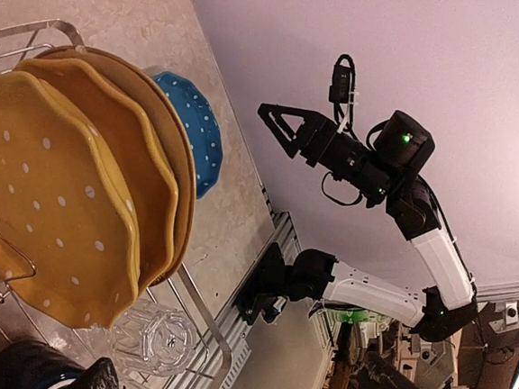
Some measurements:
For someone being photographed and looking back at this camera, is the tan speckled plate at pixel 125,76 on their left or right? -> right
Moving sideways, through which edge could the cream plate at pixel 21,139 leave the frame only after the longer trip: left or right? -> right
